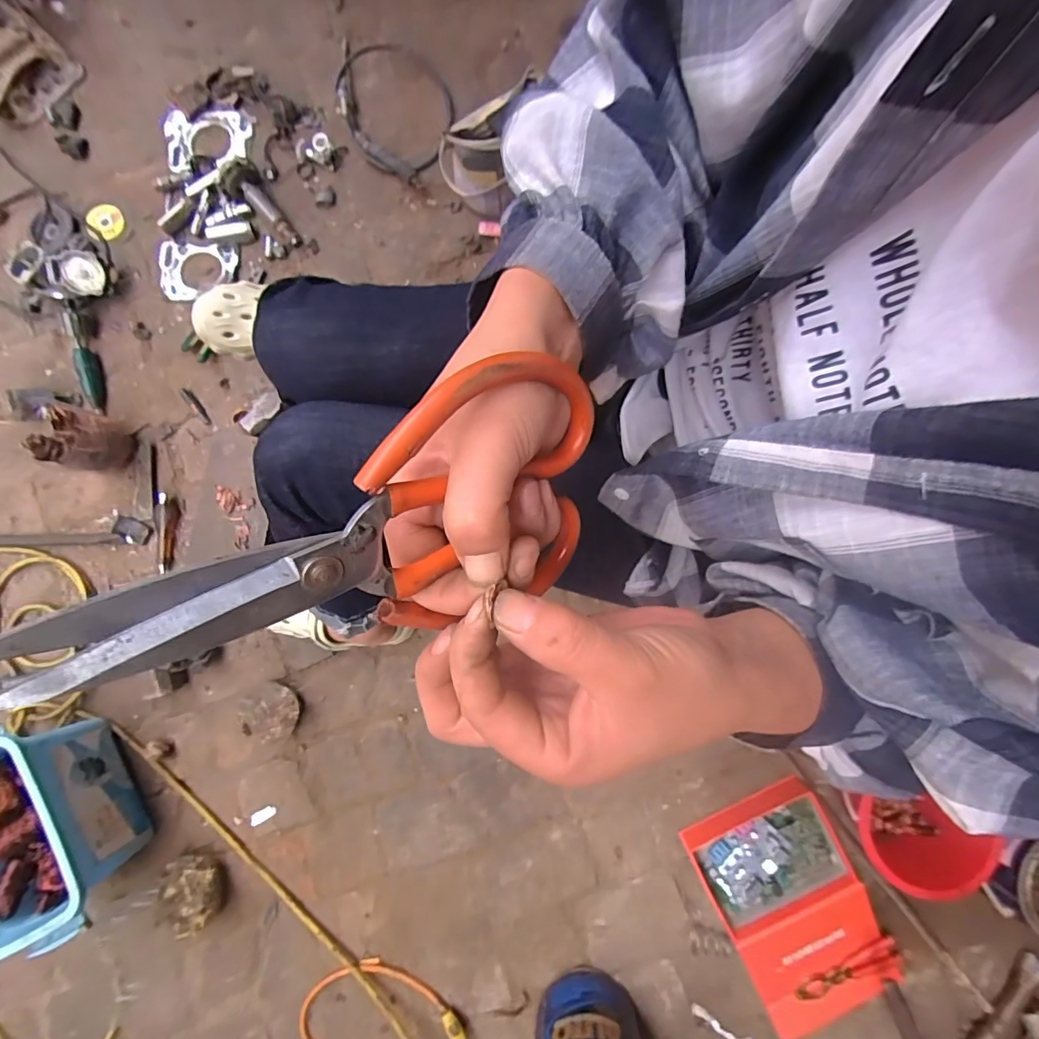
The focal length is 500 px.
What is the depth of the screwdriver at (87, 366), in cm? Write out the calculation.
Opposite edges: (72, 305), (100, 413)
Physical size parallel to the image plane ≈ 17.3 cm
Apparent size = √((100 - 72)² + (413 - 305)²) = 112 px
Distance from the camera = focal length × physical size / apparent size = 500 × 17.3 / 112 = 77.2 cm
